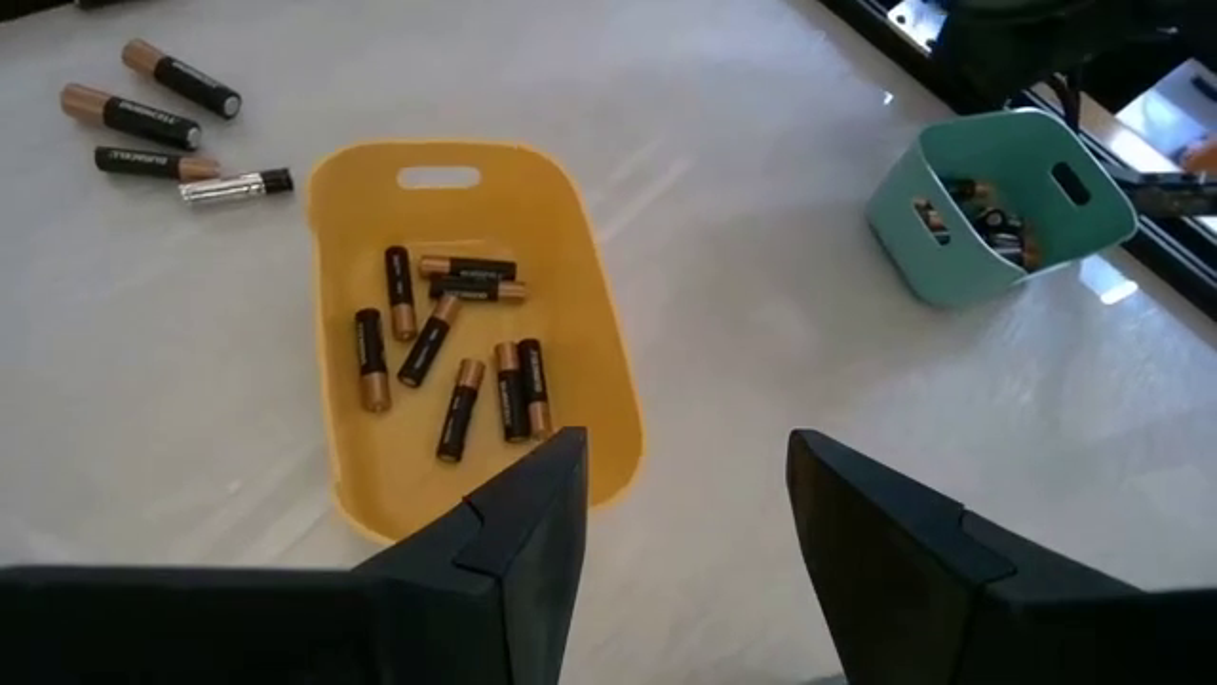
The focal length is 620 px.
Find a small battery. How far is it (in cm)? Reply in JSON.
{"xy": [449, 450], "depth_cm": 24.3}
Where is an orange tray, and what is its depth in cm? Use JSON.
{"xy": [514, 217], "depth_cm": 28.8}
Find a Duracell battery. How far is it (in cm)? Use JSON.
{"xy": [90, 105], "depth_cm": 25.8}
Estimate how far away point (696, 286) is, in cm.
32.8
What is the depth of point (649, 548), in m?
0.26
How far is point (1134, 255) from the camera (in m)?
0.47
